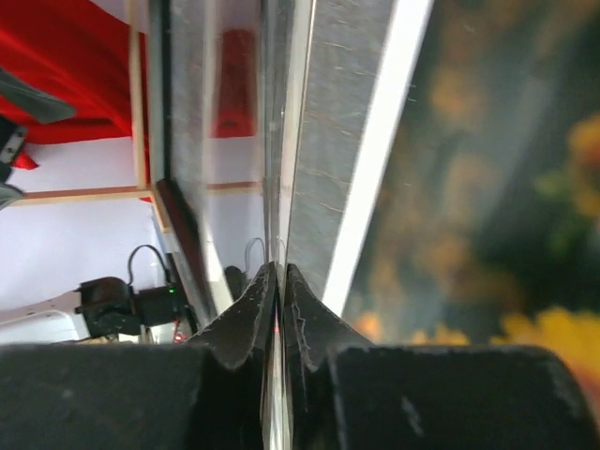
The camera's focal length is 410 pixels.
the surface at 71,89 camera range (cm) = 60
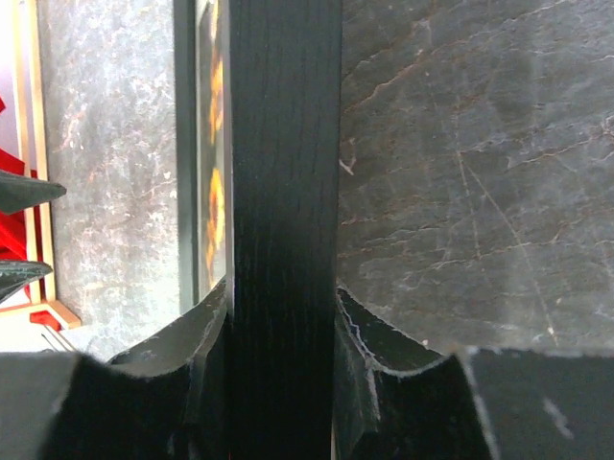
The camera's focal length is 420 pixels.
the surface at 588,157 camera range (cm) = 20
